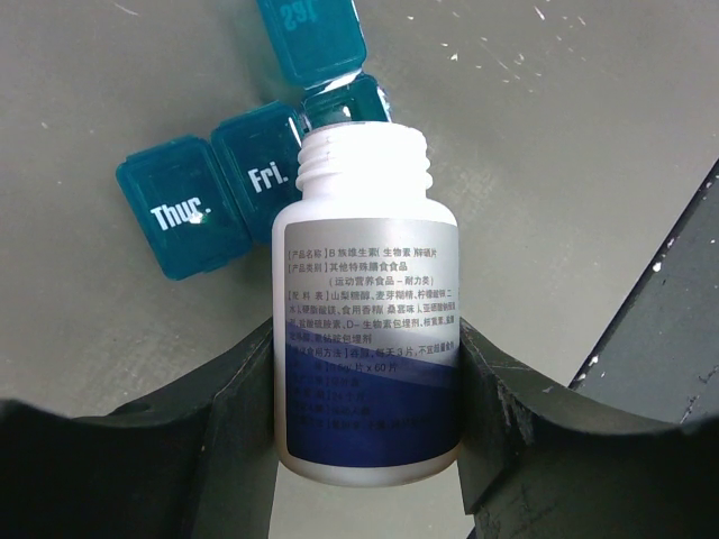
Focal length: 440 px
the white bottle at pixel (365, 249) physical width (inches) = 1.8
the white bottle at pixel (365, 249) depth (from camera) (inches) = 3.9
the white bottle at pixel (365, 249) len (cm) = 8.3
